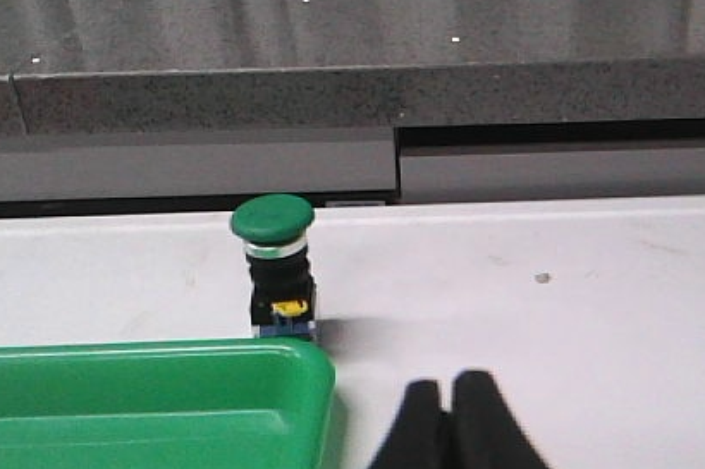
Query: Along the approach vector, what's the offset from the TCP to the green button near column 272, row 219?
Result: 26.3 centimeters
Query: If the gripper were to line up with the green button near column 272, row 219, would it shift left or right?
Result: left
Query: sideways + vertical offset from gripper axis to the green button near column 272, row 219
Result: left by 8.2 centimeters and down by 6.9 centimeters
